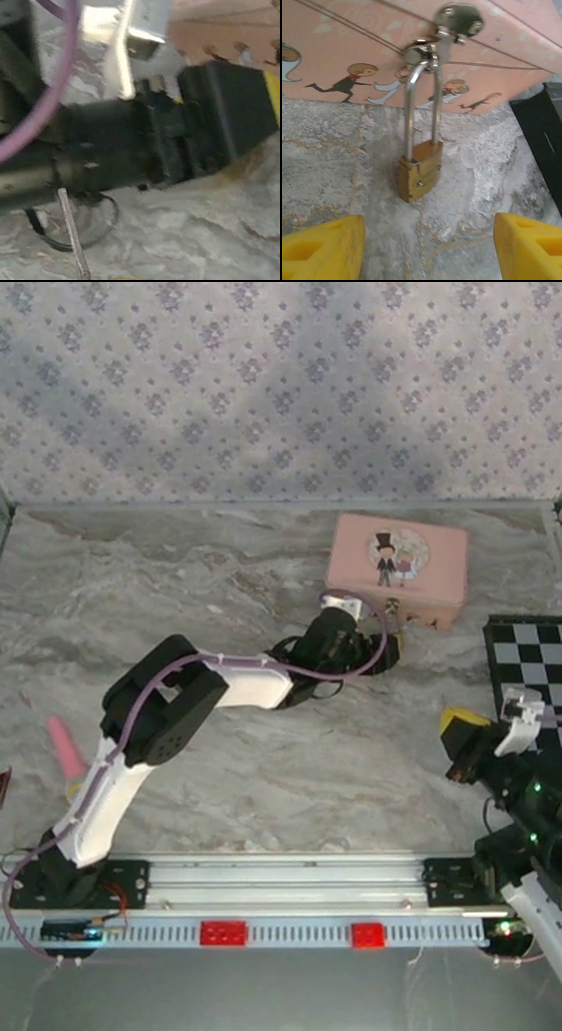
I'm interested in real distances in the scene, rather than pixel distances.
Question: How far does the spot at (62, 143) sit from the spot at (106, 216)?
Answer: approximately 15.6 centimetres

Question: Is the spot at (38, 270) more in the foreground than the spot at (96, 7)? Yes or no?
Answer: yes

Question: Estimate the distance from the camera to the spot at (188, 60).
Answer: approximately 45.4 centimetres

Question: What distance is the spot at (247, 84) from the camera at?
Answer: approximately 28.7 centimetres

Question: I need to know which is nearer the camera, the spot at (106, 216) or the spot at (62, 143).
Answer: the spot at (62, 143)

